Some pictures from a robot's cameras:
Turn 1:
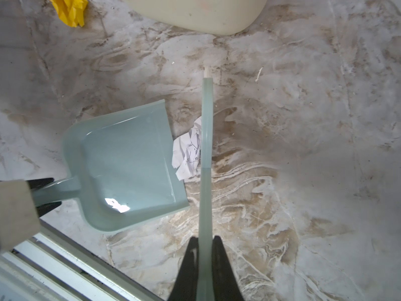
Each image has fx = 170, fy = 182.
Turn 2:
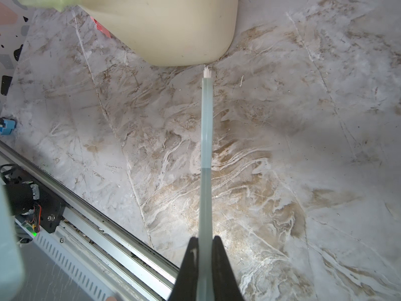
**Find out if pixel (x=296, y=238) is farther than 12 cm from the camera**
yes

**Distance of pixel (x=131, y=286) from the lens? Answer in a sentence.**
Pixel (x=131, y=286) sits 31.1 cm from the camera.

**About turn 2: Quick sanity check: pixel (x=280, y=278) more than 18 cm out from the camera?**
yes

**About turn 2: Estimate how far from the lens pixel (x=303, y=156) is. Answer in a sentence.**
The estimated depth of pixel (x=303, y=156) from the camera is 23.7 cm.

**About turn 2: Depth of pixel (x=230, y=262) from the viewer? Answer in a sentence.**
In camera coordinates, pixel (x=230, y=262) has a depth of 25.7 cm.

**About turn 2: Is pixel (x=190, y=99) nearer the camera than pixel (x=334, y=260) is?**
no

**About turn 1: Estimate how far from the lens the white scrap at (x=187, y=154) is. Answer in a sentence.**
The photo places the white scrap at (x=187, y=154) at a depth of 22.1 cm.

